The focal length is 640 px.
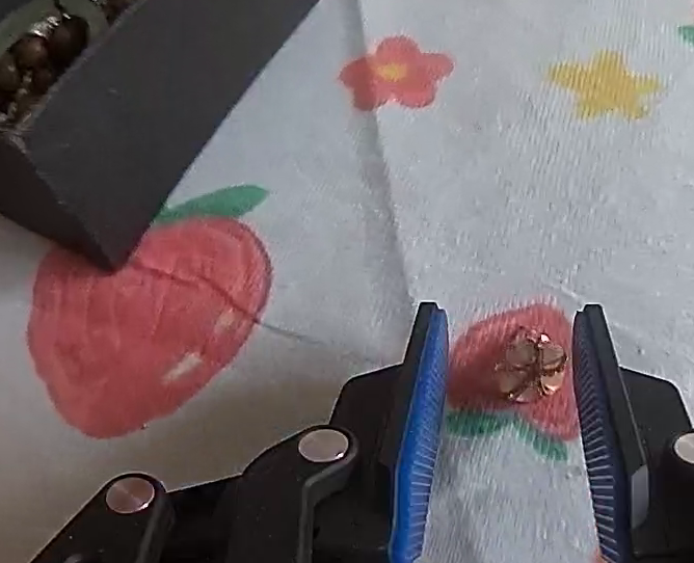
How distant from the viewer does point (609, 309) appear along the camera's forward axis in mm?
136

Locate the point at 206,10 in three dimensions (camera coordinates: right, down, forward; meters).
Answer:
(-0.043, -0.074, 0.169)

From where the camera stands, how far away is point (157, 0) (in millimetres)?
151

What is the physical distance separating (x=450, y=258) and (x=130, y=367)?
8.7 cm

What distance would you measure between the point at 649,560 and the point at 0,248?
7.98 inches

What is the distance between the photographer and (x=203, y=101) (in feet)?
0.601

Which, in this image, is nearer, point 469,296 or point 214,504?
point 214,504

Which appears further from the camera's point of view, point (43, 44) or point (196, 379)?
point (43, 44)

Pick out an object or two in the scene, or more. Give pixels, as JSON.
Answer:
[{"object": "small gold ring", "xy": [532, 364]}]

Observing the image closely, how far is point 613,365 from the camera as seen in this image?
0.094 m

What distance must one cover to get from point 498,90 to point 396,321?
79 millimetres

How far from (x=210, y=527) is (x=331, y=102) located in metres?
0.142

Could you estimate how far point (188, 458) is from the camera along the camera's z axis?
0.143 m

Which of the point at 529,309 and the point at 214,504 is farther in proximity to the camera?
the point at 529,309

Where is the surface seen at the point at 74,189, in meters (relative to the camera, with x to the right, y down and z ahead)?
(-0.070, -0.020, 0.150)

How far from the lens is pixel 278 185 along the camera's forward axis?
0.587 ft

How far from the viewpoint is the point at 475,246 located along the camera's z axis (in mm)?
153

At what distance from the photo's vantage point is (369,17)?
0.211m
